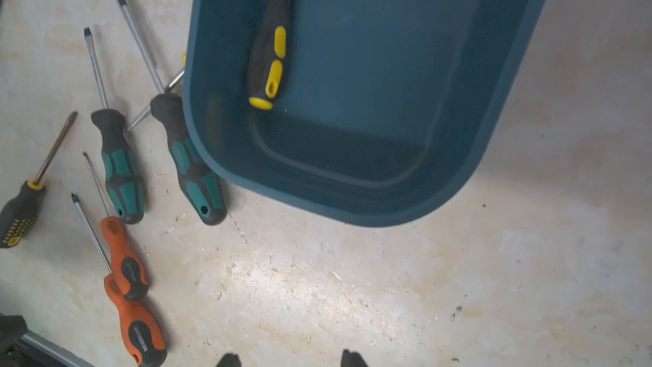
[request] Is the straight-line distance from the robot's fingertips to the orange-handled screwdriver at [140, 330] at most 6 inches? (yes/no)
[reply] No.
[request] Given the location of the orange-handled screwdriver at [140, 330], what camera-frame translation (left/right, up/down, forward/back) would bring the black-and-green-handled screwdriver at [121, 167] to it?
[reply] Right: 0.4 inches, down: 5.7 inches, forward: 0.6 inches.
